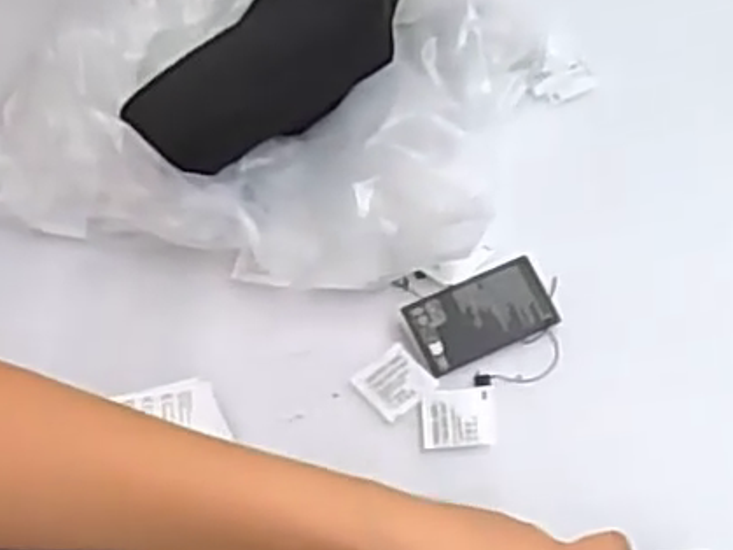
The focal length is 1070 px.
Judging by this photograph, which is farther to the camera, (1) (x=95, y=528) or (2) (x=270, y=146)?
(2) (x=270, y=146)

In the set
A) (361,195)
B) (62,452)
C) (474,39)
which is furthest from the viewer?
(474,39)

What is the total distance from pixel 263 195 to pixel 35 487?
336 millimetres

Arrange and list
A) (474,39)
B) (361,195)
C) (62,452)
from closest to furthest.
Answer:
(62,452) → (361,195) → (474,39)

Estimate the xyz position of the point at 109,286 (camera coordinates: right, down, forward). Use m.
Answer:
(-0.171, 0.009, 0.714)

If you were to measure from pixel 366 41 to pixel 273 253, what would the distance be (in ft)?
0.509

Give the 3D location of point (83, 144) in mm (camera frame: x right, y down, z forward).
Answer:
(-192, -86, 738)

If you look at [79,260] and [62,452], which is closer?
[62,452]

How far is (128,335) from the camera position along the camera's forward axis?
700mm

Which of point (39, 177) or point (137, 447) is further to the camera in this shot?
point (39, 177)

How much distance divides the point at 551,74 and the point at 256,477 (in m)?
0.471

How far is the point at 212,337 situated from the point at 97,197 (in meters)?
0.138

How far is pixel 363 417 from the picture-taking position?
638 millimetres

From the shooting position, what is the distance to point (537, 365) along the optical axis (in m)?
0.654

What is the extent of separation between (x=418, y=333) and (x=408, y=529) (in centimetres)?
24.7

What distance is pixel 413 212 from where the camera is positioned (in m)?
0.642

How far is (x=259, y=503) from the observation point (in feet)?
1.337

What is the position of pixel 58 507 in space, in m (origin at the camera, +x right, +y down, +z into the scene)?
(-0.114, 0.086, 0.389)

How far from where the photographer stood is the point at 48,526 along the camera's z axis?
1.290 feet

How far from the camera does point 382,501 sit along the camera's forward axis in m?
0.425

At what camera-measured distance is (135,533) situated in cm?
40.3

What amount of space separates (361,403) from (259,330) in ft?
0.290

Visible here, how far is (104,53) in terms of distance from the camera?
72.7cm
